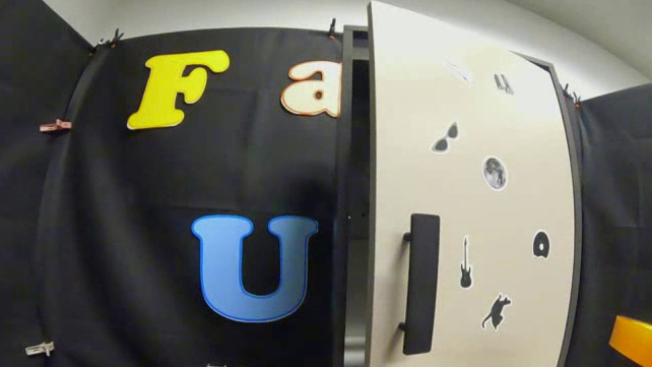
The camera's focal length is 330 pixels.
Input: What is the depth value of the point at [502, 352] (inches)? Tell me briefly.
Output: Depth: 13.1 in.
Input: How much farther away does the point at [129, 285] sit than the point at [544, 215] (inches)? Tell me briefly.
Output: I'd say 13.1 in.
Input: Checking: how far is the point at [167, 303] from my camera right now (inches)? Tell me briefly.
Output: Maybe 28.9 in.
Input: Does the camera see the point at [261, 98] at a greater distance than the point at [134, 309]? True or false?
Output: True.
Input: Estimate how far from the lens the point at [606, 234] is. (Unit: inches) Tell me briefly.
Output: That's 35.7 in.
